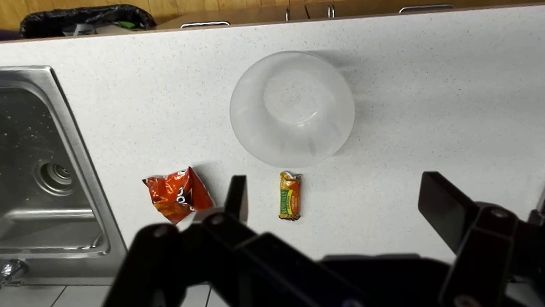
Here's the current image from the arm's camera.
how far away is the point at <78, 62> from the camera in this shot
56.9 cm
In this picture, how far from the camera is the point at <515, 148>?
59.6 cm
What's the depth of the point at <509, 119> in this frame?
57.0 cm
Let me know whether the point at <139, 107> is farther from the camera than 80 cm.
No
